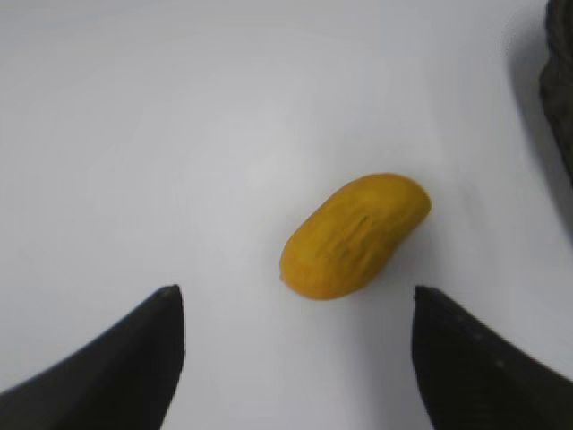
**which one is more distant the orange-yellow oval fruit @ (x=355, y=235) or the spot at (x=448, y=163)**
the spot at (x=448, y=163)

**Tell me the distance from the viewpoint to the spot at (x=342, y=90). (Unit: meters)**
about 0.336 meters

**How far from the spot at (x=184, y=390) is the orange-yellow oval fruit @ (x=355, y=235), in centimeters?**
about 18.9 centimeters

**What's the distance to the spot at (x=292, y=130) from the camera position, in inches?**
about 13.4 inches

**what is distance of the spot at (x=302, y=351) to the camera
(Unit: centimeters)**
about 33.8 centimeters

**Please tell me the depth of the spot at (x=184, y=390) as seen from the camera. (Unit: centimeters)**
about 34.7 centimeters

